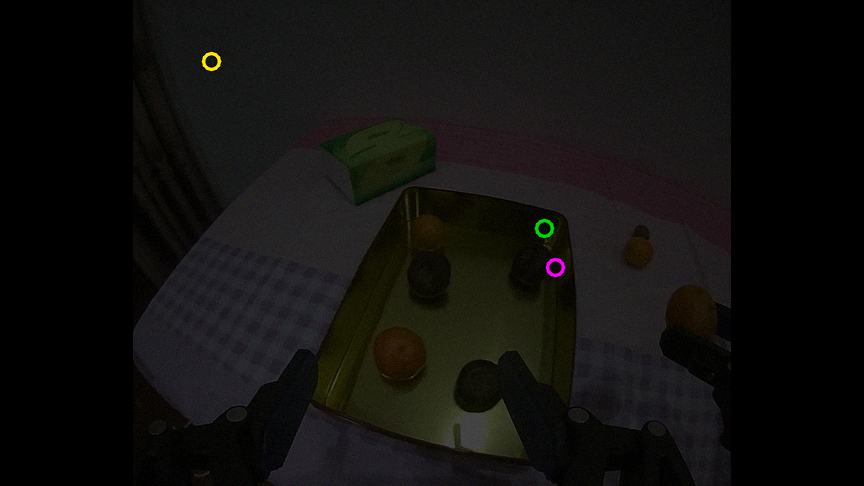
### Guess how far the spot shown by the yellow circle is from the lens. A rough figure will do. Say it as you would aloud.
Five hundred twenty-eight millimetres

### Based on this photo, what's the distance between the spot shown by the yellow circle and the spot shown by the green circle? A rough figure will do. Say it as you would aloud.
Eight hundred eighty-six millimetres

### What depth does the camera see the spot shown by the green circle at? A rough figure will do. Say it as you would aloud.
Three hundred four millimetres

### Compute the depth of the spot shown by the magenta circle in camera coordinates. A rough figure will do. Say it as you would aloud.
Two hundred ninety-five millimetres

